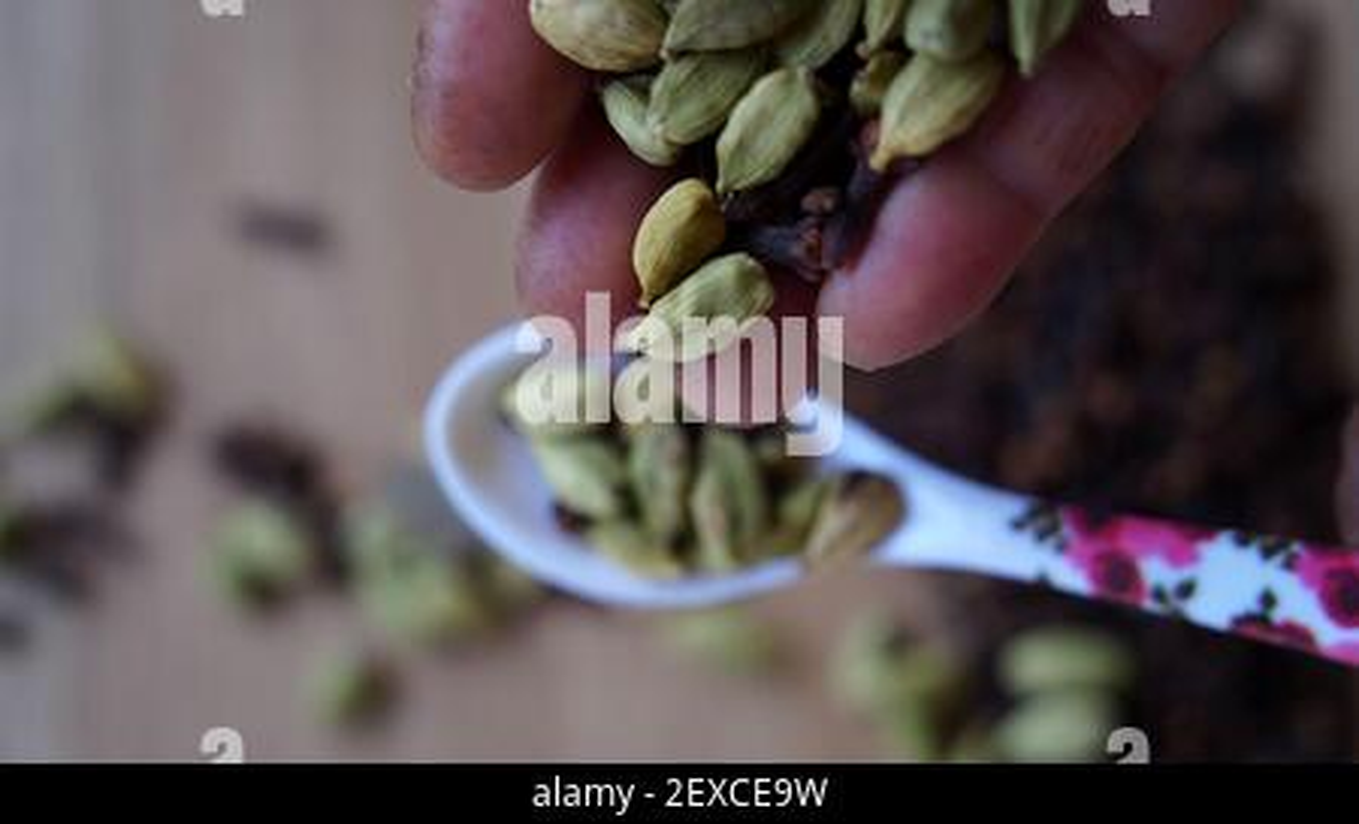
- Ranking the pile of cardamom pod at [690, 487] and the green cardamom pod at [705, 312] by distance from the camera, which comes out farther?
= pile of cardamom pod
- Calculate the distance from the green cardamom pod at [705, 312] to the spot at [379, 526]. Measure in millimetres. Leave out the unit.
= 99
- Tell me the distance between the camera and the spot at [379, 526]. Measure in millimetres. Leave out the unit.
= 335
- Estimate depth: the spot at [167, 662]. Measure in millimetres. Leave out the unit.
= 338
